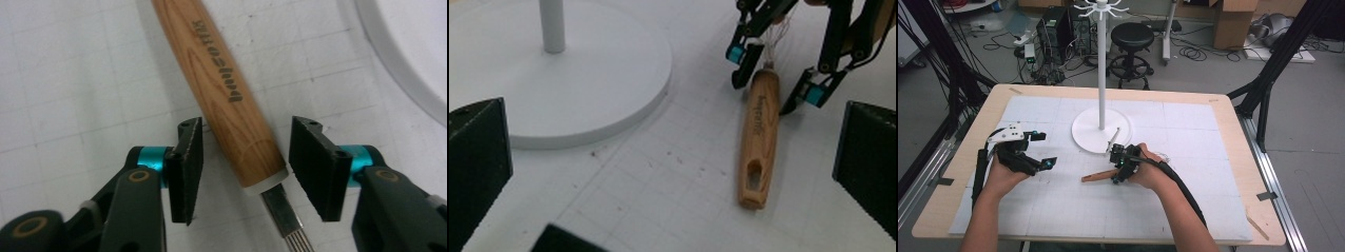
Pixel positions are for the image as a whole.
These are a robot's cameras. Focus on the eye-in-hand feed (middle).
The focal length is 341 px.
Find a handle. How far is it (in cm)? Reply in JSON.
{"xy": [759, 133], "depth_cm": 23.4}
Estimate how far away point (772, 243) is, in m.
0.196
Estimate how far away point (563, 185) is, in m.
0.213
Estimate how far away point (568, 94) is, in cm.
26.0
